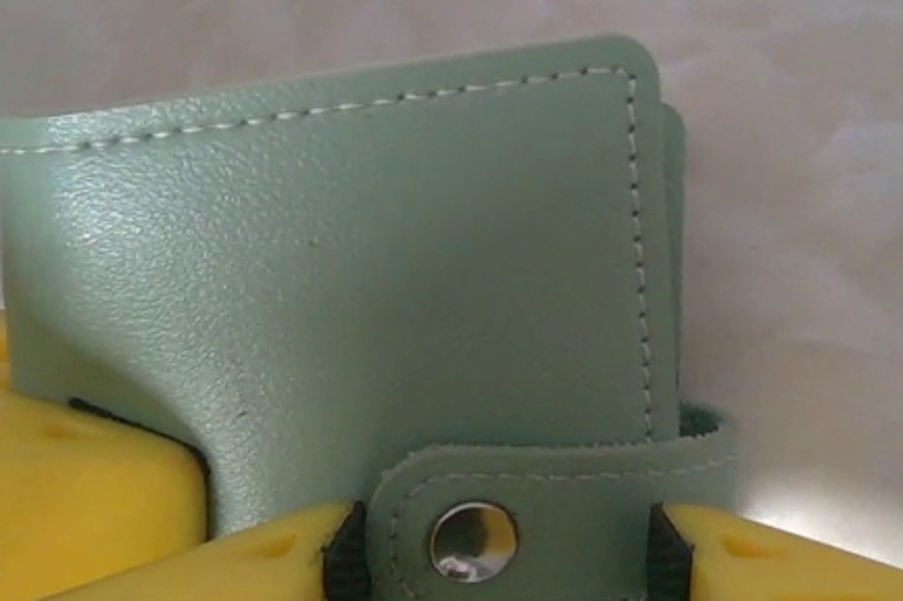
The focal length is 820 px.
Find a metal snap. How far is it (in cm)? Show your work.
Position in the image: (472, 543)
Edge pixels: (430, 542), (518, 542)
Apparent size = 518 − 430 = 88 px
Actual size ≈ 1.0 cm
Depth = focal length × actual size / apparent size = 820 × 1.0 / 88 = 9.3 cm
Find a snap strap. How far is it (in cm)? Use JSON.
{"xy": [570, 558], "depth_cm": 9.5}
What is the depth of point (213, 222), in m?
0.088
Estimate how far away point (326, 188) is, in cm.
8.7
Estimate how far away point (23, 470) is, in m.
0.079
